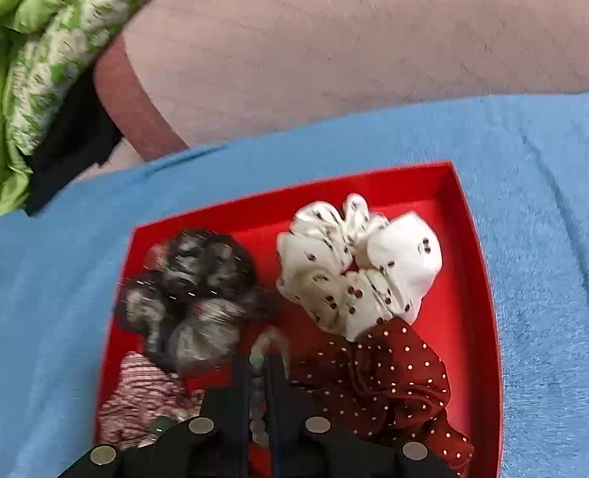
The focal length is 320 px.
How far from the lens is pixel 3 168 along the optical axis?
0.365 meters

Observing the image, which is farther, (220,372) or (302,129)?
(302,129)

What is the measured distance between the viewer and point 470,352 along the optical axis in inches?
5.45

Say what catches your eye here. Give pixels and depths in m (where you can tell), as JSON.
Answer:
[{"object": "green quilt", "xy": [16, 45]}, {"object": "tray", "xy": [487, 312], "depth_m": 0.125}]

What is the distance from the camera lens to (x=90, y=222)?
32.4 centimetres

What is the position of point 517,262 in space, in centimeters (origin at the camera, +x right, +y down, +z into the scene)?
(13.7, 0.9, 15.6)

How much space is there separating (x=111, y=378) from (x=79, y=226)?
0.239 meters

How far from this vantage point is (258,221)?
0.721 feet

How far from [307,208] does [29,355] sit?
349 millimetres

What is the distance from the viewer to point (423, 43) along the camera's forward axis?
0.751 feet

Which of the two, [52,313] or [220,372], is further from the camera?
[52,313]

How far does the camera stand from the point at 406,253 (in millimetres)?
138

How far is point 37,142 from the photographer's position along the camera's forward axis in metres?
0.345

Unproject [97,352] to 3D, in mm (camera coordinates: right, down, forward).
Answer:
(-171, 96, 223)

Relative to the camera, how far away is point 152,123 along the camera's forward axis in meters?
0.315

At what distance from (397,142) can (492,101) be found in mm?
120

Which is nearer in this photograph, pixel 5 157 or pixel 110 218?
pixel 110 218

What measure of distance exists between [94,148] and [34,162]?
127 mm
